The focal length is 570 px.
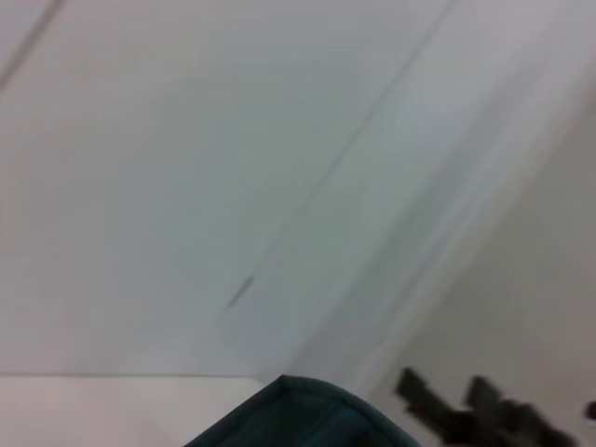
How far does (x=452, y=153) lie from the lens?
34.65 inches

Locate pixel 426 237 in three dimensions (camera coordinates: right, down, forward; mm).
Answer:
(251, 21, 1061)

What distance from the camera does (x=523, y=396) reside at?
153.6 cm

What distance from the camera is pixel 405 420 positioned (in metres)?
1.569

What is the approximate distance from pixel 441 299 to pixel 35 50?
1408 mm

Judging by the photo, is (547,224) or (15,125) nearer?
(15,125)

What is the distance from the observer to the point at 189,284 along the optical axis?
1.802 ft

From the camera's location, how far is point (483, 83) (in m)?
0.800

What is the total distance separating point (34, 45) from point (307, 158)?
0.311m

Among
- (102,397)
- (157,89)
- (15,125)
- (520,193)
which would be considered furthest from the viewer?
(520,193)

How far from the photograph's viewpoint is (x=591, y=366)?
4.957 feet

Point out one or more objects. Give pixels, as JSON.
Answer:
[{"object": "blue bag", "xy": [298, 420]}]

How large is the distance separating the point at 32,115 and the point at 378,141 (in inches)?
16.70

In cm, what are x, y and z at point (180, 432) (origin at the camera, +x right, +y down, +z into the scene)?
(-10.6, 19.6, 54.1)

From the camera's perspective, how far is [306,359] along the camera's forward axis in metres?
0.962

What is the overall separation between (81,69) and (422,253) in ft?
2.858

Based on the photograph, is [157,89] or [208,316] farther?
[208,316]

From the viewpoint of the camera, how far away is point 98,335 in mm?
494
